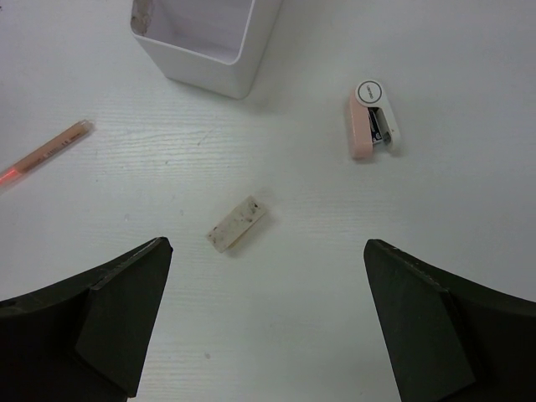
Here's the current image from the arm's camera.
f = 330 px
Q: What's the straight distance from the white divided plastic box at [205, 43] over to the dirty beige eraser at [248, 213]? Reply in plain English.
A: From the white divided plastic box at [205, 43] to the dirty beige eraser at [248, 213] it is 6.9 in.
